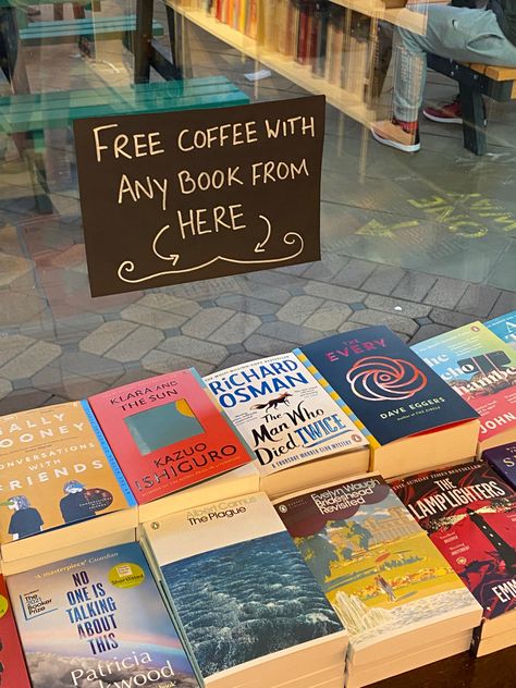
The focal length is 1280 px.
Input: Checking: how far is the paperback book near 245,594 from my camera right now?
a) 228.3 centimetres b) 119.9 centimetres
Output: b
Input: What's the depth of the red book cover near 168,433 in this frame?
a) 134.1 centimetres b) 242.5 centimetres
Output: a
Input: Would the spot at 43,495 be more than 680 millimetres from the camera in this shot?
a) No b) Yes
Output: b
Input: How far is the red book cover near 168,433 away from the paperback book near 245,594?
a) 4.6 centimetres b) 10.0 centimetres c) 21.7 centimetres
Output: c
